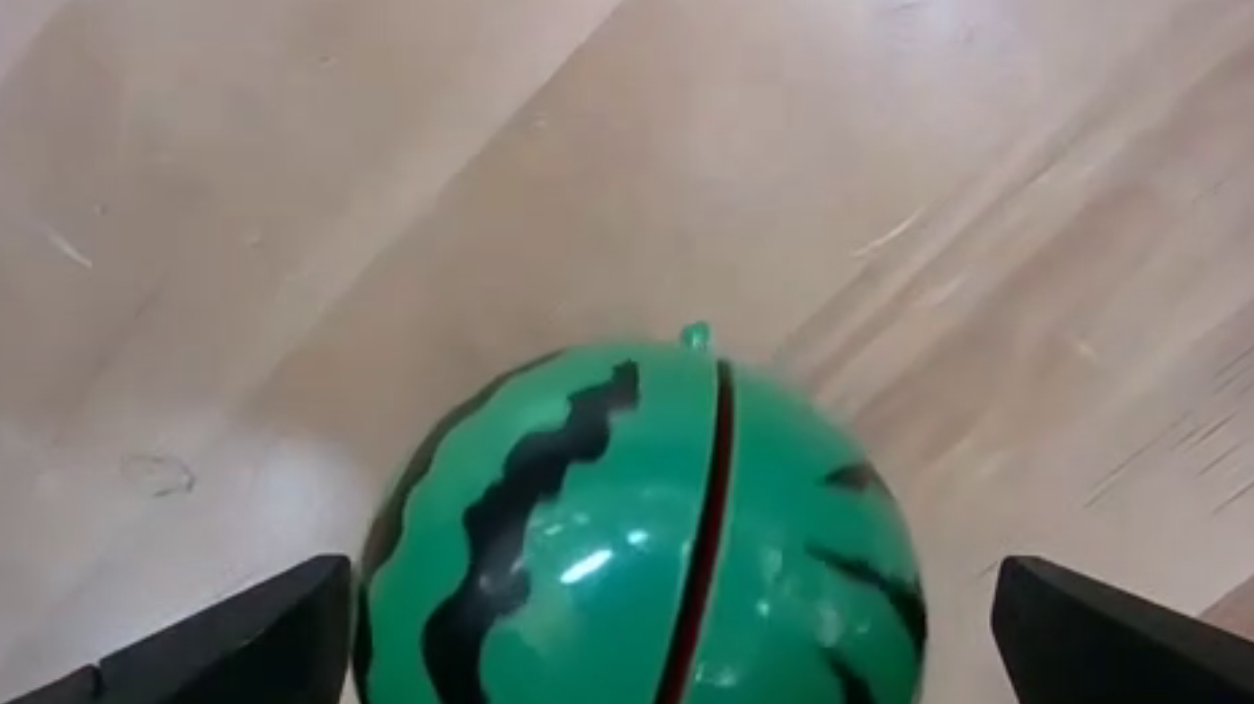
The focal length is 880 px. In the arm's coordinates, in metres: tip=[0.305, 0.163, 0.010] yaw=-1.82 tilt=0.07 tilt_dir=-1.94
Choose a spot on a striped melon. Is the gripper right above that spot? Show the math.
Striped melon: at (643, 629)
Going straight down, the gripper lands at: (696, 603)
Offset right in the picture ≈ -0.009 m
Offset up in the picture ≈ 0.011 m (as if seen from straight overhead; perspective puts the point's pixel below the landing spot)
Picture right, in the arm's axes = (cos(yaw), sin(yaw)) = (cos(-1.82), sin(-1.82)) = (-0.247, -0.969)
Picture up, in the arm's axes = (-sin(yaw), cos(yaw)) = (0.969, -0.247)
Move = offset right * picture right + offset up * picture up = -0.009 * (-0.247, -0.969) + 0.011 * (0.969, -0.247) = (0.013, 0.006) m
Goal = tip + move = (0.305, 0.163) + (0.013, 0.006) = (0.318, 0.169) m
Length of the move = sqrt(0.013^2 + 0.006^2) = 0.014 m
Lined up (within 0.02 m)? 0.014 < 0.02, so yes
